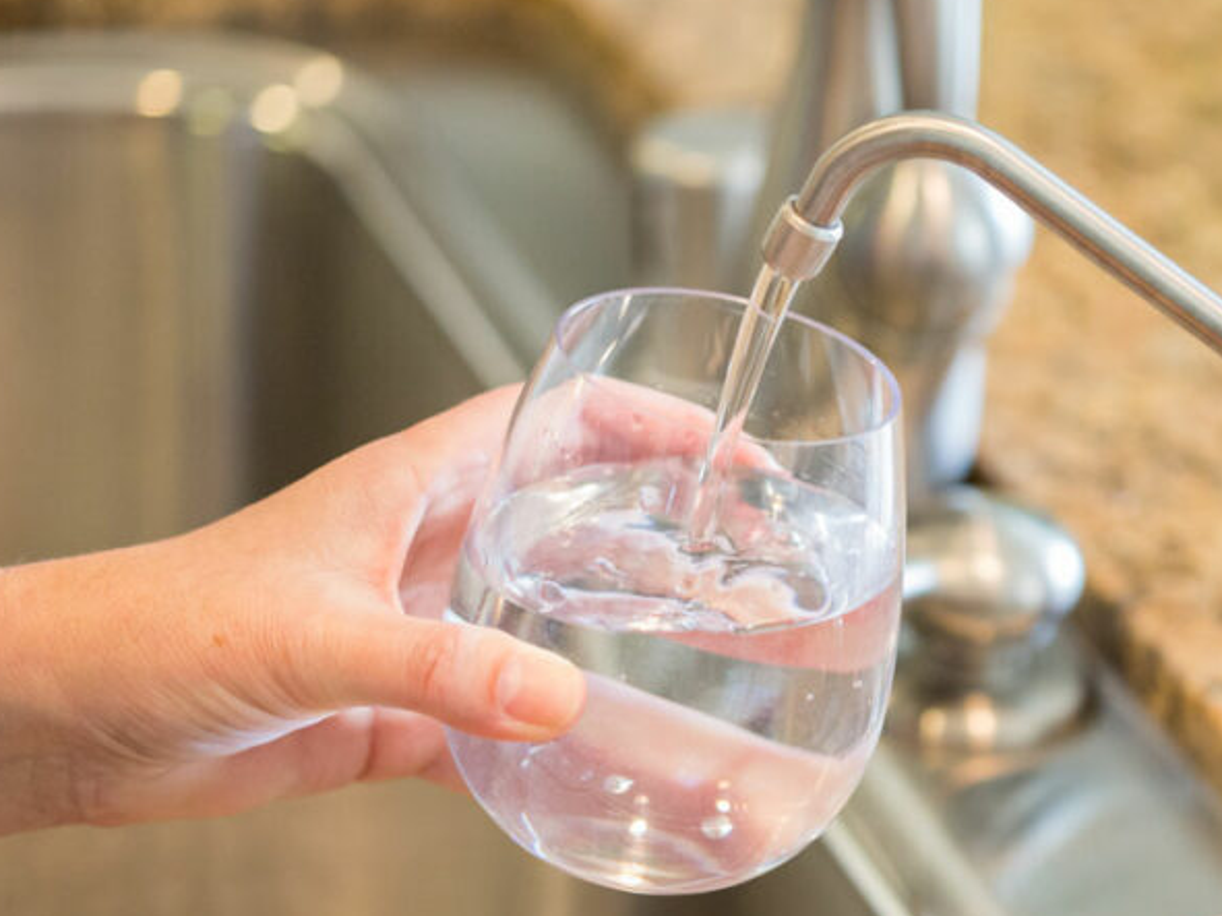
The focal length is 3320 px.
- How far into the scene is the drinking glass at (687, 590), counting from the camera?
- 0.620 meters
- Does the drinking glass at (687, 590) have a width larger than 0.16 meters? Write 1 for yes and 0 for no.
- 0
